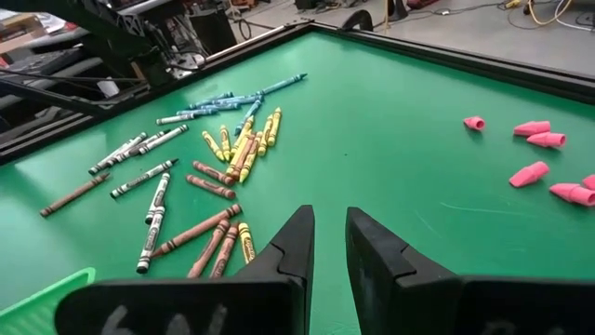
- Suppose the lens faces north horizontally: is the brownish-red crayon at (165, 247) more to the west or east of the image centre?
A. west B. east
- A
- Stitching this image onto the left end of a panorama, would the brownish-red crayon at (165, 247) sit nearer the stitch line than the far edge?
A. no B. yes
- A
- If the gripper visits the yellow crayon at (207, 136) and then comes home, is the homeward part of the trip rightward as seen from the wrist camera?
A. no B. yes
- B
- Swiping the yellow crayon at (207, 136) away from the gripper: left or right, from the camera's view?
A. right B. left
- B
